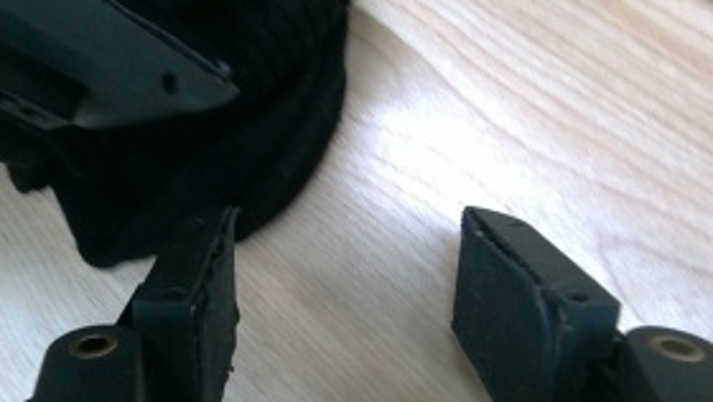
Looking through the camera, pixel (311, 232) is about 0.124 m away.
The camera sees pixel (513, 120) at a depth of 0.125 m.
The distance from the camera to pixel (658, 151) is 0.121 m.
